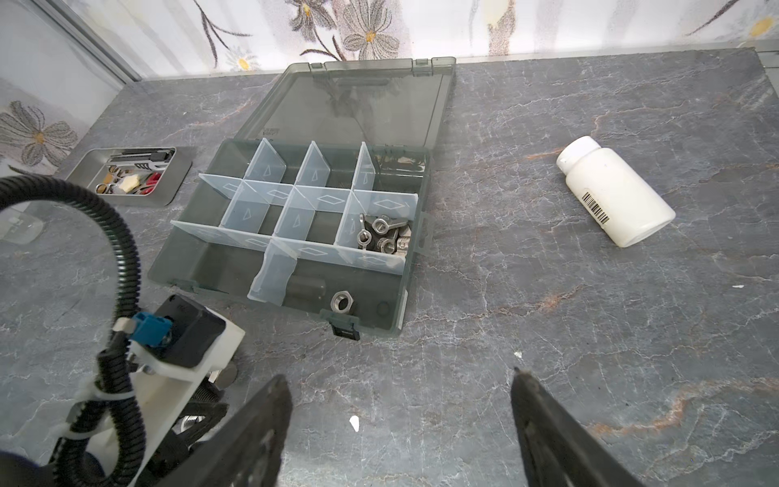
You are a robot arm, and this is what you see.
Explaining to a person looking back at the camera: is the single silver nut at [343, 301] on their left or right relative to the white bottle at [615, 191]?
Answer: Right
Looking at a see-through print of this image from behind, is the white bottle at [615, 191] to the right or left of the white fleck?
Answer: Left
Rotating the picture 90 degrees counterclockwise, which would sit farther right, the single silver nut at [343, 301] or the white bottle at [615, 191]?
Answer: The single silver nut
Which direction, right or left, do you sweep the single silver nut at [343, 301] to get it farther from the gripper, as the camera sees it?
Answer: Left
